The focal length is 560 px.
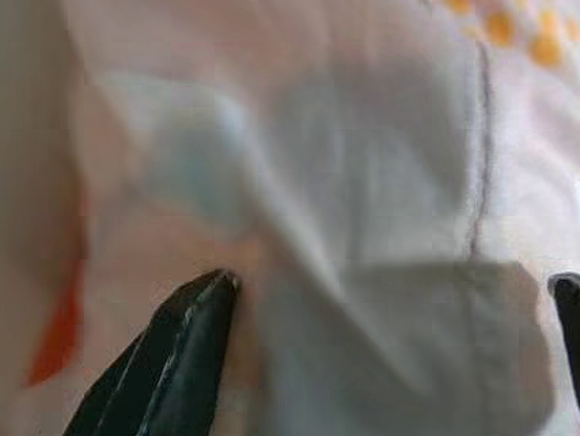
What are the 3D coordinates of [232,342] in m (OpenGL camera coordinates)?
(-0.011, -0.024, -0.110)

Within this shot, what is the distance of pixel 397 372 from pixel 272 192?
1.69 inches

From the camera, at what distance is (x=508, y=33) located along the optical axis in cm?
12.5

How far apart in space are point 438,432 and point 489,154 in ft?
0.194

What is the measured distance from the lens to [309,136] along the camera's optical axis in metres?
0.113

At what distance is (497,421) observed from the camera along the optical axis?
10.7 cm

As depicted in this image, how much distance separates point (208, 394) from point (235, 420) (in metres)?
0.011

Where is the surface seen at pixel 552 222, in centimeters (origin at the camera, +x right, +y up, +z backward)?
(6.0, -0.1, -12.1)

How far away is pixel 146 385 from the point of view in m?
0.079

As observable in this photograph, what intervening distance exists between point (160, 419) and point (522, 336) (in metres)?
0.068

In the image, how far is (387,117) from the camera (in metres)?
0.110

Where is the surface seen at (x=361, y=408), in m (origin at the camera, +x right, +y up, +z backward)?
(0.014, -0.036, -0.107)

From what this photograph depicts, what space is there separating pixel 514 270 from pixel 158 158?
7.9 cm

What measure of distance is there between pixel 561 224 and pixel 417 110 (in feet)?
0.151

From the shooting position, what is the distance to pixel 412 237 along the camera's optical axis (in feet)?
0.351

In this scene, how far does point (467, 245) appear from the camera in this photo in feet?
0.355

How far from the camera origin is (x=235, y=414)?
108 millimetres

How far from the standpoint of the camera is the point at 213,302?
0.096 metres
